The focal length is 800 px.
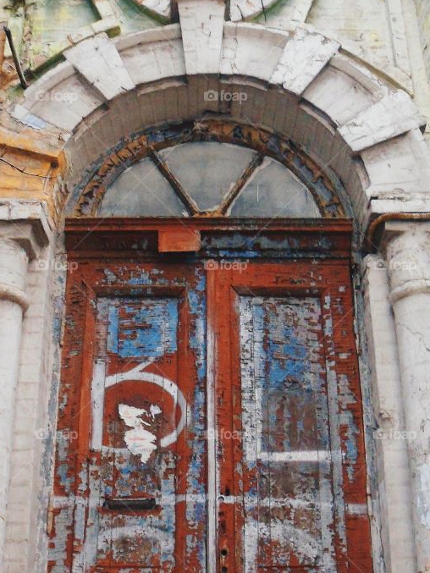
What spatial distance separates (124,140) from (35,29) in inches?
39.3

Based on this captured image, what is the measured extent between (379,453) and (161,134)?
9.17ft

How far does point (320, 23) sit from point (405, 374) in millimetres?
2765

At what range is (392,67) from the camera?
5.84 m

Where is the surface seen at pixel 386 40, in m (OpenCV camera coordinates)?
(1.23, -1.75, 6.00)

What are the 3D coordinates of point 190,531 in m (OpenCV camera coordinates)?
(-0.14, 1.45, 4.60)

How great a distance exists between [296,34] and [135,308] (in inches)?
87.7

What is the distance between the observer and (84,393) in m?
4.99

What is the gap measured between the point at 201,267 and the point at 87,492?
1.68m

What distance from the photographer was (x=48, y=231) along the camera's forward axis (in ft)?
17.1

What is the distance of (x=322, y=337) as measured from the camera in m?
5.24

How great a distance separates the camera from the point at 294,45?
5766mm

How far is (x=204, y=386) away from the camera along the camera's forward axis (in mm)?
5015

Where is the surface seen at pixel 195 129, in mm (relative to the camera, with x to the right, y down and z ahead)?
(-145, -1120, 5980)

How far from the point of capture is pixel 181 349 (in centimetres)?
514

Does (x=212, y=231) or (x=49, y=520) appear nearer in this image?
(x=49, y=520)

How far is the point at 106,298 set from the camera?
17.6 ft

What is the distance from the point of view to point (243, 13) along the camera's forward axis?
5922 millimetres

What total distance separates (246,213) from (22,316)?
1739 mm

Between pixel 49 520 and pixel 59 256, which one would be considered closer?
pixel 49 520

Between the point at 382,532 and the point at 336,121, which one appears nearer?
the point at 382,532
